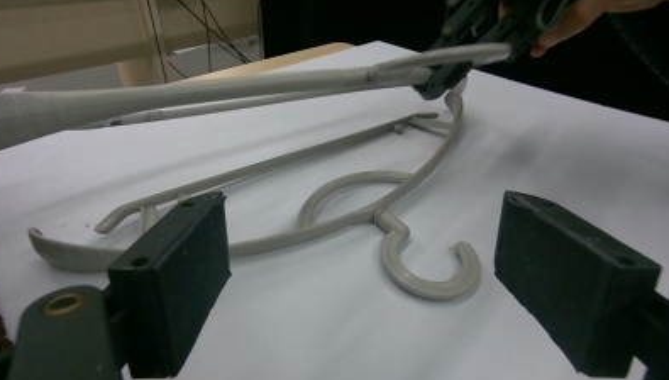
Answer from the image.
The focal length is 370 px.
(1) Let me check the distance from the point at x=324, y=167 to the white counter near x=568, y=162. (Unit: m) Roughly is fine.
Solution: Approx. 0.25 meters.
(2) Is the gap between the camera and the white counter near x=568, y=162 smaller than 0.2 meters?
Solution: Nope.
(3) When you look at this picture and think about how far things are from the camera, which would you say is nearer, the point at x=461, y=245 or the point at x=226, y=33?
Solution: The point at x=461, y=245.
(4) Which is closest to the camera between the point at x=226, y=180 and the point at x=212, y=250?
Solution: The point at x=212, y=250.
(5) which is nearer, the point at x=324, y=167 or the point at x=390, y=236
Solution: The point at x=390, y=236.
